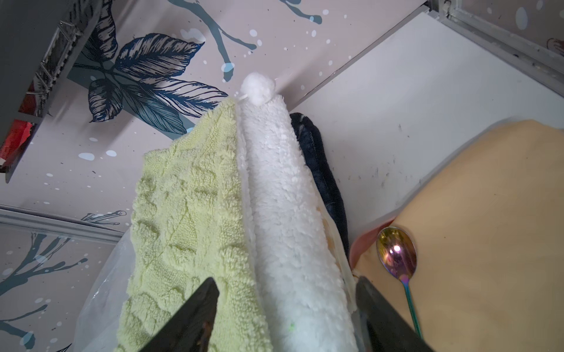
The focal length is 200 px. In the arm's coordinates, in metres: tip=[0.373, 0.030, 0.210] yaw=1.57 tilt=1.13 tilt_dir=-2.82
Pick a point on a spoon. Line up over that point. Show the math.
Spoon: pixel (396, 253)
Where the gripper would land: (340, 294)
Offset right in the image ≈ 0.035 m
Offset up in the image ≈ 0.041 m
Image right, in the arm's axes = (cos(yaw), sin(yaw)) = (cos(1.57), sin(1.57)) = (0.001, 1.000)
Image up, in the arm's axes = (-sin(yaw), cos(yaw)) = (-1.000, 0.001)
Move = offset right × image right + offset up × image up = 0.035 × (0.001, 1.000) + 0.041 × (-1.000, 0.001) = (-0.041, 0.035) m
New position = tip + move = (0.373, 0.030) + (-0.041, 0.035) = (0.332, 0.065) m
Distance to move = √((-0.041)² + 0.035²) = 0.054 m
Lined up before moving (within 0.02 m)? 0.054 ≥ 0.02, so no
